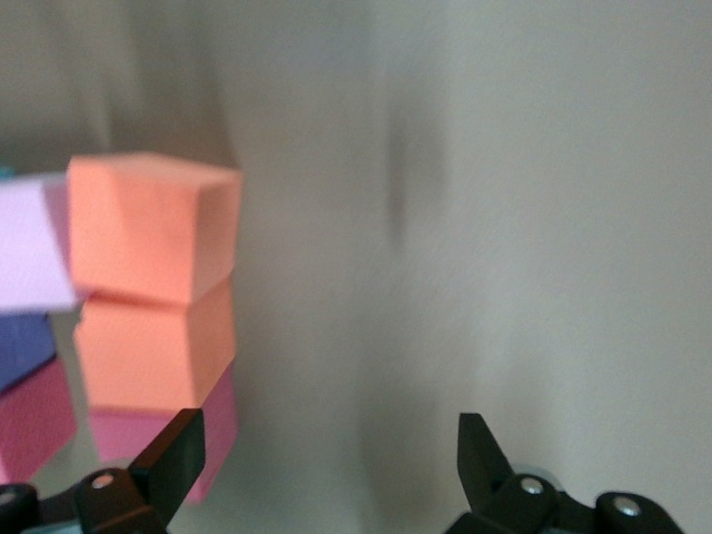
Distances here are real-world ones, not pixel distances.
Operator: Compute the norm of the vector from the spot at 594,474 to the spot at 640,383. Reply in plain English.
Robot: Just about 7.5 centimeters.
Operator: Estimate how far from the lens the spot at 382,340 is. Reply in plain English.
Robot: Approximately 27.3 centimeters.
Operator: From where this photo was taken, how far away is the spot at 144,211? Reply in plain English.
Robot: 19.4 centimeters from the camera.
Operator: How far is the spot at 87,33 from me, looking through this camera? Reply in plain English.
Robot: Close to 22.8 centimeters.
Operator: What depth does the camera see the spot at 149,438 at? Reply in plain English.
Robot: It's 23.3 centimeters away.
